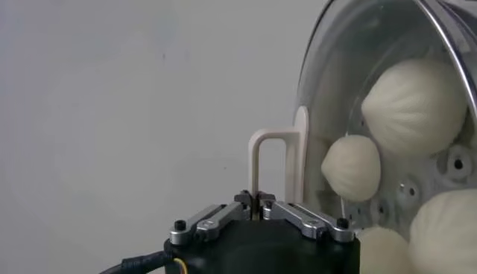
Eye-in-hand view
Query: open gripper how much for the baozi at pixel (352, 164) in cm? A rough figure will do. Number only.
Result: 6
